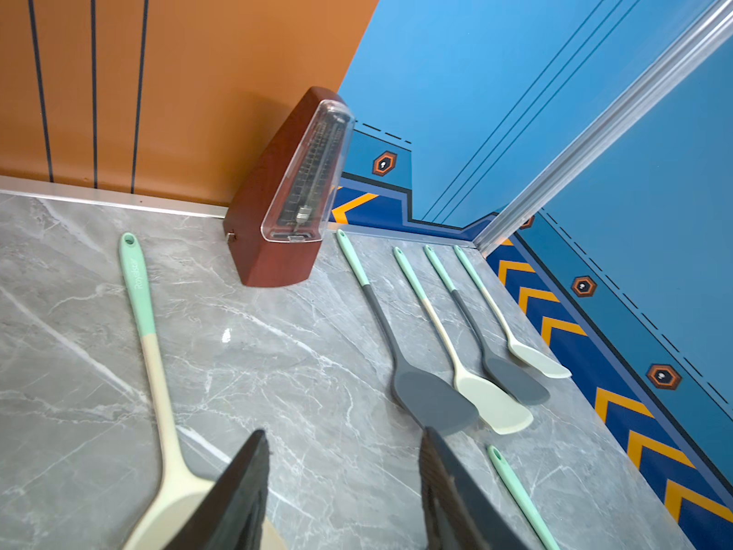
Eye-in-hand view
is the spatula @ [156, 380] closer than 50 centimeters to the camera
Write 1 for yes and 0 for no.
1
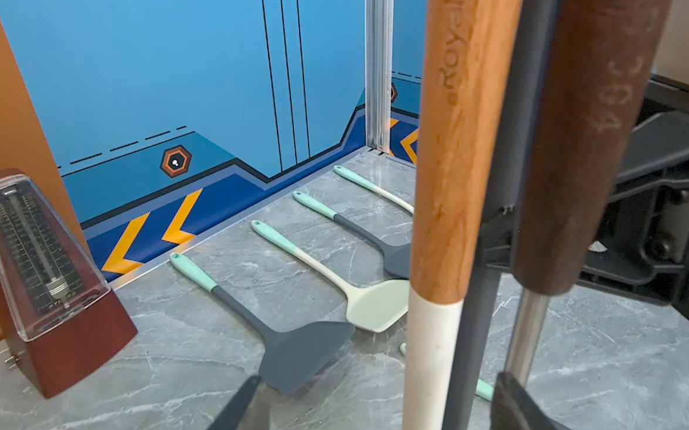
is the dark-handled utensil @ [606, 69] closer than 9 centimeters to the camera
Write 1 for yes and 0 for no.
1
